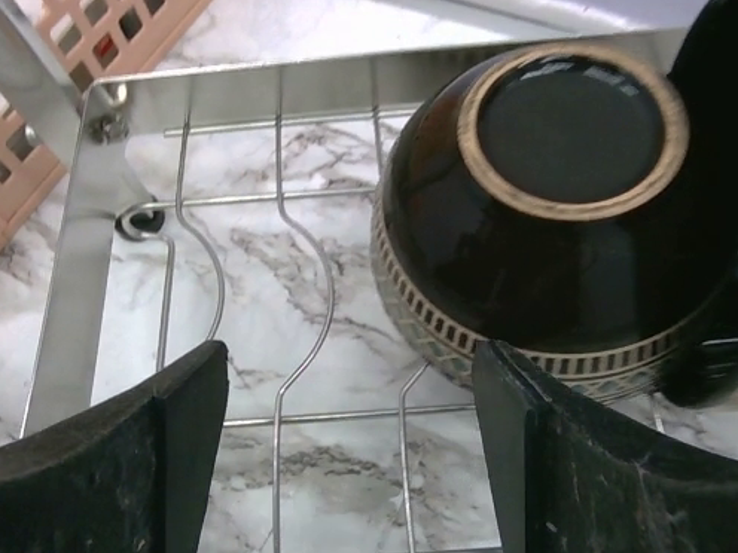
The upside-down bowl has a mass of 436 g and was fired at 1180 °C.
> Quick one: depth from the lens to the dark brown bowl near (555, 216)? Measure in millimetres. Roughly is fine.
134mm.
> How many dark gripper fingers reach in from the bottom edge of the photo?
Two fingers
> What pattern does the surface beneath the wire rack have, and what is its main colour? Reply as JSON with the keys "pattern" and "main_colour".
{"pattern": "marbled", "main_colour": "white"}
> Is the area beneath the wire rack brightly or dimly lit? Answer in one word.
Brightly
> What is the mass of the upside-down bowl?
436 g
